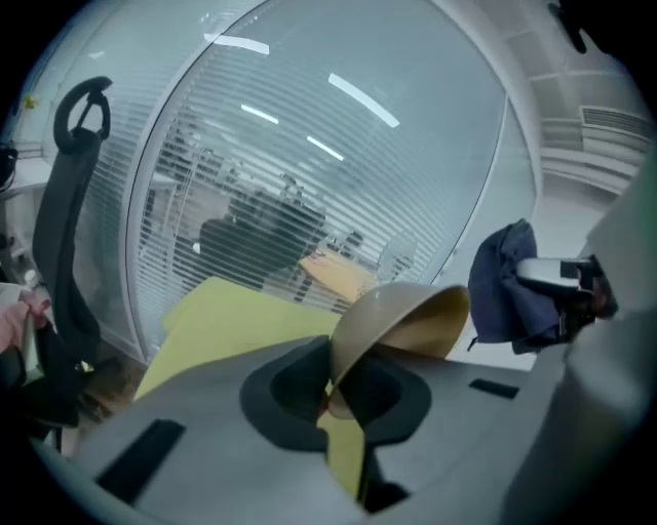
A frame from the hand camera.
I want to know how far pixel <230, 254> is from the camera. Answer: Around 375 mm
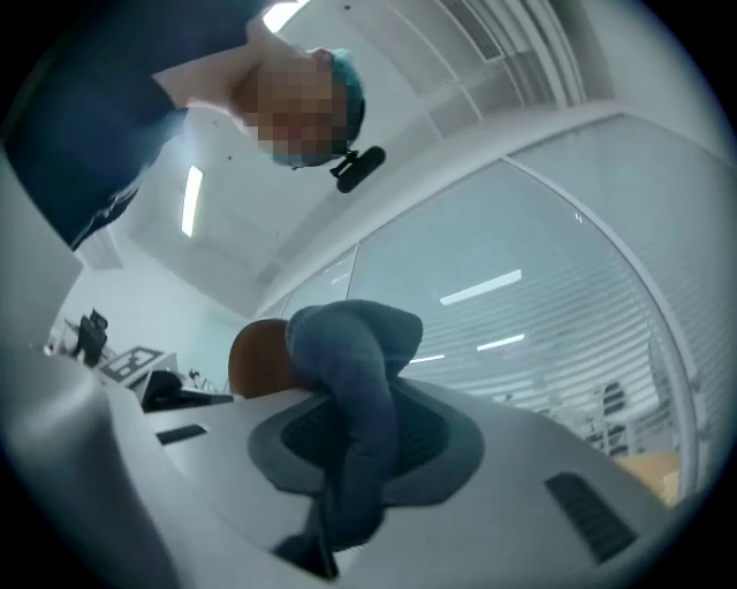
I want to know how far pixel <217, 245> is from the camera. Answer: Around 2452 mm
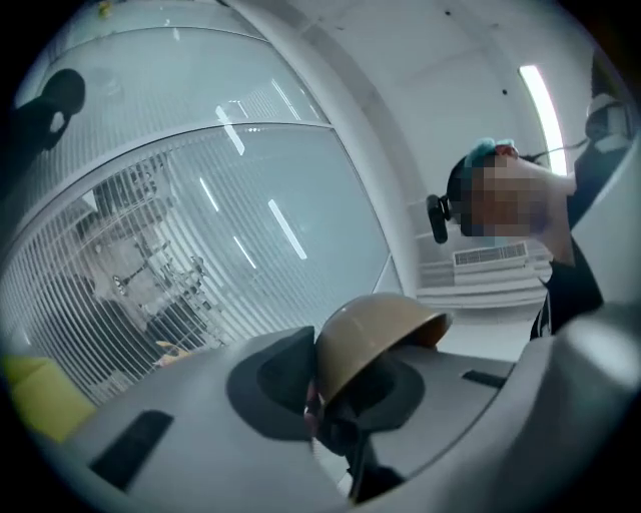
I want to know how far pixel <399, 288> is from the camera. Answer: Around 1247 mm
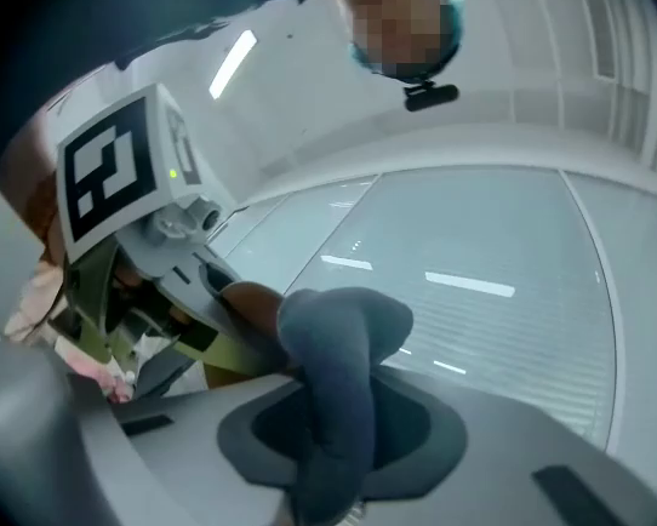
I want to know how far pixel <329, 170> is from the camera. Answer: Around 1695 mm
